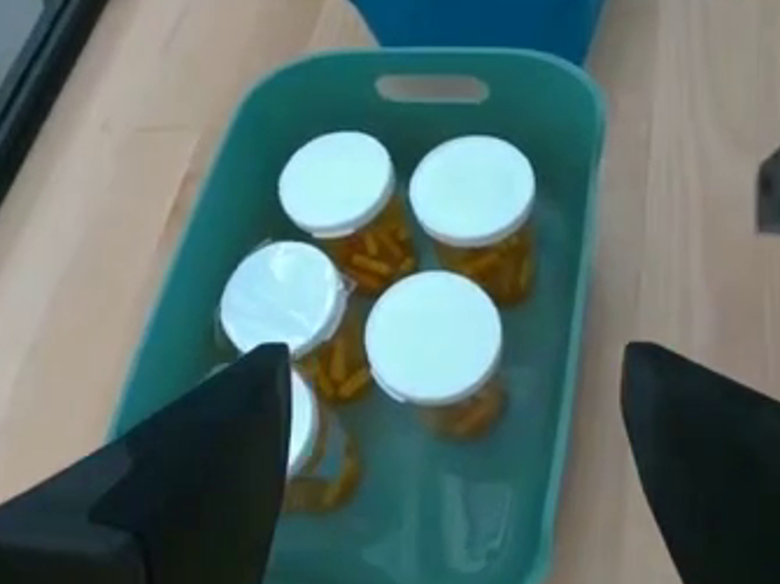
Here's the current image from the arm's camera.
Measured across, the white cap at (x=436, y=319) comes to 44 millimetres.
